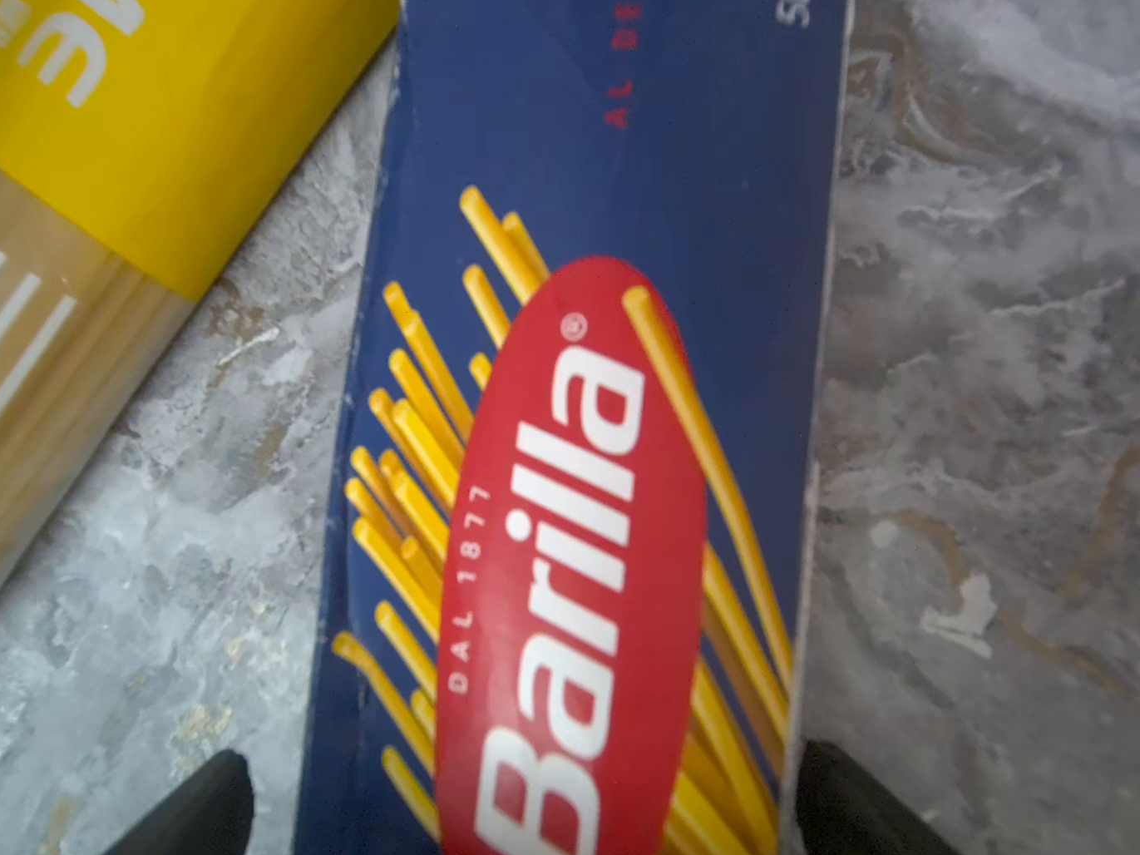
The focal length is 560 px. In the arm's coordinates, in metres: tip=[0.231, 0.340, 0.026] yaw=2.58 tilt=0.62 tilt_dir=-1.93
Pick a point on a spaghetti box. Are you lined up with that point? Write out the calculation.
Spaghetti box: pixel (564, 618)
Spot straight below the gripper: (510, 779)
Gap right in the image ≈ 0.011 m
Gap up in the image ≈ 0.028 m
Image right, in the arm's axes = (cos(yaw), sin(yaw)) = (cos(2.58), sin(2.58)) = (-0.846, 0.533)
Image up, in the arm's axes = (-sin(yaw), cos(yaw)) = (-0.533, -0.846)
Move = gap right · image right + gap up · image up = 0.011 · (-0.846, 0.533) + 0.028 · (-0.533, -0.846) = (-0.024, -0.018) m
New position = tip + move = (0.231, 0.340) + (-0.024, -0.018) = (0.207, 0.322) m
Distance to move = √((-0.024)² + (-0.018)²) = 0.030 m
Lined up (within 0.02 m)? 0.030 ≥ 0.02, so no
